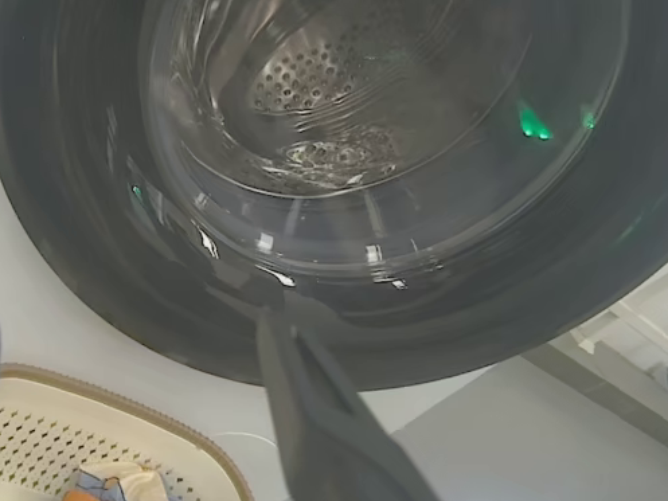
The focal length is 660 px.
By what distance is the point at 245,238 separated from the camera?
1.673 feet

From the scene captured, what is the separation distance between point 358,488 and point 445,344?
0.468m

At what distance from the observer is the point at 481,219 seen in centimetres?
52.6

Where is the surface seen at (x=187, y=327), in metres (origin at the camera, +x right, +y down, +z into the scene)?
(-0.106, 0.058, 0.487)

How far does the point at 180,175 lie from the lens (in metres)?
0.455

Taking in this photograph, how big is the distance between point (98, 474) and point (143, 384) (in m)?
0.088

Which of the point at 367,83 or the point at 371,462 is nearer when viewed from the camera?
the point at 371,462

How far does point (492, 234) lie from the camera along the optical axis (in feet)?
1.719

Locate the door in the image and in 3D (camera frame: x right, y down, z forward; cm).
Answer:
[93, 186], at (-14.7, -3.9, 39.5)

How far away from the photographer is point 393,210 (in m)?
0.548

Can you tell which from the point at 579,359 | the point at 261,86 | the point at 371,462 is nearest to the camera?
the point at 371,462

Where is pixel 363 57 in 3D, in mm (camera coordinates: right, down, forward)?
(21, -135, 480)

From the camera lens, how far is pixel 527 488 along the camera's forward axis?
1314mm

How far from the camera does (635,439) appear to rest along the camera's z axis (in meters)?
1.899

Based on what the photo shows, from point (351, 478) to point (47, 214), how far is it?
35.9 cm

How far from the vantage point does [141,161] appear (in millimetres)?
413

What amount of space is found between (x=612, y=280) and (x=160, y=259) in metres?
0.316

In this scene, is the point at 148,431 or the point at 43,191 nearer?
the point at 43,191
